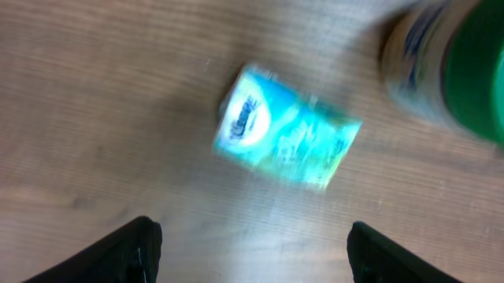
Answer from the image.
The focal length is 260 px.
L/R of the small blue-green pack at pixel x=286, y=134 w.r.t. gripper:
Right
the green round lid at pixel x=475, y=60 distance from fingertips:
9.6 cm
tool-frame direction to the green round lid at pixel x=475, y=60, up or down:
Up
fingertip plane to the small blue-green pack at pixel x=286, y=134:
6.1 cm
